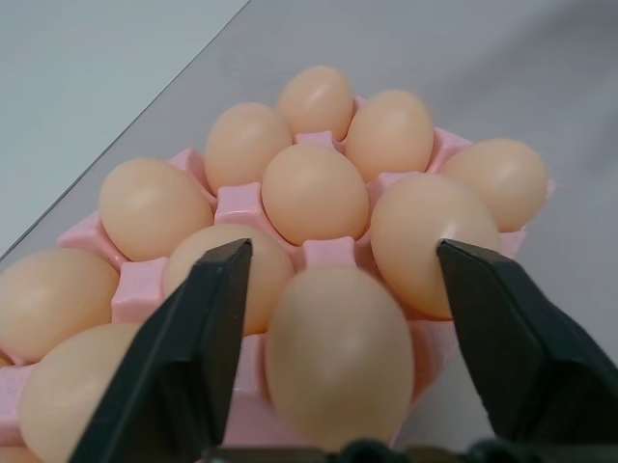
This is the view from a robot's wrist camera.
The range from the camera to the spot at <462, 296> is 9.0 centimetres.
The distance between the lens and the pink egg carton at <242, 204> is 14.1 centimetres.
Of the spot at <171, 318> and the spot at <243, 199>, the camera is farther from the spot at <243, 199>.
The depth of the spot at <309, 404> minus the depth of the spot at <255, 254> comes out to -3.0 centimetres.
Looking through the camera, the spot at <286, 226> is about 13.2 centimetres away.
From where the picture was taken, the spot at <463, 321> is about 8.8 centimetres away.
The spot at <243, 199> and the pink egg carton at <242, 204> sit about 0.3 centimetres from each other.
